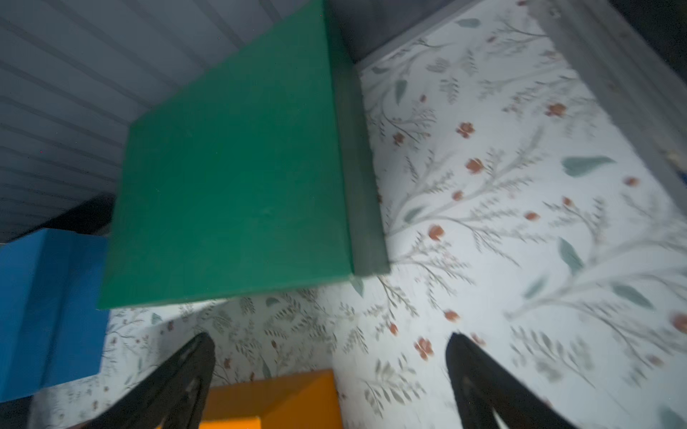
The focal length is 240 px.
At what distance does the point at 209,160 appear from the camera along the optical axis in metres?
0.245

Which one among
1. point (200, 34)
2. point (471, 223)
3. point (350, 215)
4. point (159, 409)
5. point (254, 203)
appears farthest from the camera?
point (200, 34)

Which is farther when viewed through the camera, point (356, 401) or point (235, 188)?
point (356, 401)

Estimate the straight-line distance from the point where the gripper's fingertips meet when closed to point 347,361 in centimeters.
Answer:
19.2

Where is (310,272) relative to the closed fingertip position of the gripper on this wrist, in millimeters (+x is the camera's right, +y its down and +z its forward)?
(-16, -11, 72)

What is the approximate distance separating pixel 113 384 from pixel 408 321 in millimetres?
524

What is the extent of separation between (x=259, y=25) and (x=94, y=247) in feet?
1.697

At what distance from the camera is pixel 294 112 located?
20.7 cm

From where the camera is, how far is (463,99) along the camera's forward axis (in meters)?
0.264

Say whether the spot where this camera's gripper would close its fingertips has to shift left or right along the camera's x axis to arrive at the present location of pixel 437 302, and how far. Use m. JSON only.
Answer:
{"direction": "right", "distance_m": 0.101}

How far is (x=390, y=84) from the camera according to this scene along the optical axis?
30.9 centimetres

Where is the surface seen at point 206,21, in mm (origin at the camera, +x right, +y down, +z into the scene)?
(-148, -207, 283)

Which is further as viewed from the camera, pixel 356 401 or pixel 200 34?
pixel 200 34

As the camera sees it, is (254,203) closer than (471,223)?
Yes

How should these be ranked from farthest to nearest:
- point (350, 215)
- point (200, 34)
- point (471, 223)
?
1. point (200, 34)
2. point (471, 223)
3. point (350, 215)

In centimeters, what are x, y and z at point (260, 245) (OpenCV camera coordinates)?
(-5.7, 2.6, 19.2)

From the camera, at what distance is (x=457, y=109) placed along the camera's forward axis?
26.5cm

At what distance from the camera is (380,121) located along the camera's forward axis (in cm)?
30.4

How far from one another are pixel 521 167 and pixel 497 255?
0.081 m

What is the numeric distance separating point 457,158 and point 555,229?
102mm

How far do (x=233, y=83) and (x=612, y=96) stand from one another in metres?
0.355

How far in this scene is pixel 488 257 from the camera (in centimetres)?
22.3

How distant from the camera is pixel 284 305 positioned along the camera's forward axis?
307 mm

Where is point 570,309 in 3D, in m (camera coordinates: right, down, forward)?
(0.190, 0.074, 0.192)

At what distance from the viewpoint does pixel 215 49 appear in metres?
0.312

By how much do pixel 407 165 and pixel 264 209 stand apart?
16.9cm

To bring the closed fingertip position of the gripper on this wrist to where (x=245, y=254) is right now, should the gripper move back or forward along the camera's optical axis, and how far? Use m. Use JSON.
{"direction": "forward", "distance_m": 0.102}
